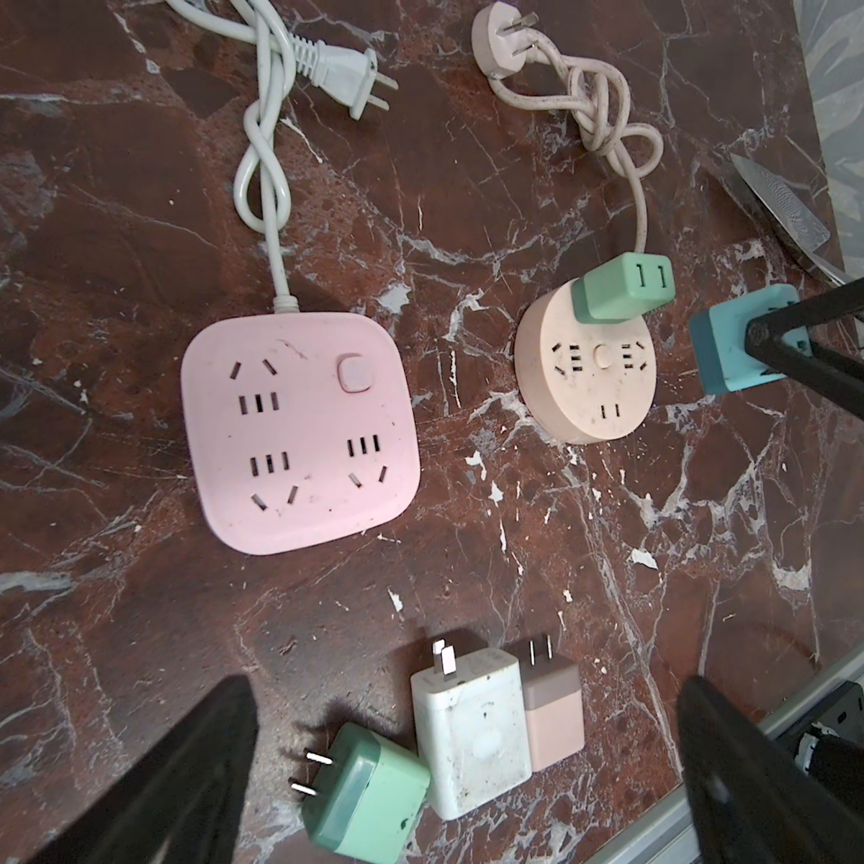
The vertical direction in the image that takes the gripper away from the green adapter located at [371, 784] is up.
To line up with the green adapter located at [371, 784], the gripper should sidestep left.
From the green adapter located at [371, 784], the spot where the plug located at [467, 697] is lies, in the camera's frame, 4cm right, 3cm up and 2cm forward.
